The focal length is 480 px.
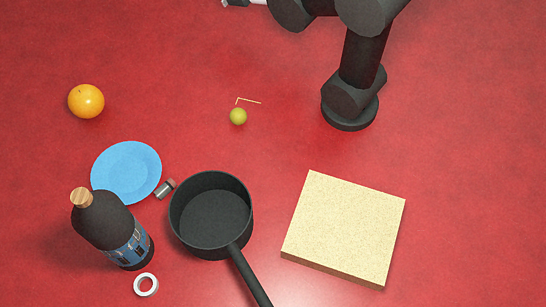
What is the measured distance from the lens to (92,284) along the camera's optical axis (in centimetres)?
99.0

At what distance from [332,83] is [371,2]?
277 mm

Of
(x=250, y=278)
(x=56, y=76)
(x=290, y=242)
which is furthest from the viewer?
(x=56, y=76)

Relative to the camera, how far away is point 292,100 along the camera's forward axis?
3.908 ft

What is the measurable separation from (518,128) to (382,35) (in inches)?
19.36

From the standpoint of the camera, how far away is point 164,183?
1.07 m

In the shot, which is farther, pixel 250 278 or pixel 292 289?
pixel 292 289

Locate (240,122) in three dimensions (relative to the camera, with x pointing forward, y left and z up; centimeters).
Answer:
(113.4, 7.7, 7.3)

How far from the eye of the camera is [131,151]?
1.12 metres

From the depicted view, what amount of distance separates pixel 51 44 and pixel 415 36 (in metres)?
0.98

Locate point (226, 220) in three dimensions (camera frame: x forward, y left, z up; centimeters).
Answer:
(104.6, 10.1, -14.7)

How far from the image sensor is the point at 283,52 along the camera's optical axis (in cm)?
126.0

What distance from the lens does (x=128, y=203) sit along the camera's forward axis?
105.3 cm

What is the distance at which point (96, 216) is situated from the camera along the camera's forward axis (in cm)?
77.4

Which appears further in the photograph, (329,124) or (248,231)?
(329,124)

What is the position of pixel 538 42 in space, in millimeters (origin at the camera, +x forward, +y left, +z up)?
(1265, -703, 294)

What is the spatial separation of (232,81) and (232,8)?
0.25 m

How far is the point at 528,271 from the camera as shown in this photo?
991 mm

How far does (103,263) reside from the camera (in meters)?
1.01

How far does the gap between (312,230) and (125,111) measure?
0.56 metres

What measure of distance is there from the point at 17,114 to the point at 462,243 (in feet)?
3.57

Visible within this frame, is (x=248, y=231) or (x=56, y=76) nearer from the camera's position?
(x=248, y=231)

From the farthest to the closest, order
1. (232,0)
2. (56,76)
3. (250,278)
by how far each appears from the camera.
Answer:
1. (56,76)
2. (232,0)
3. (250,278)
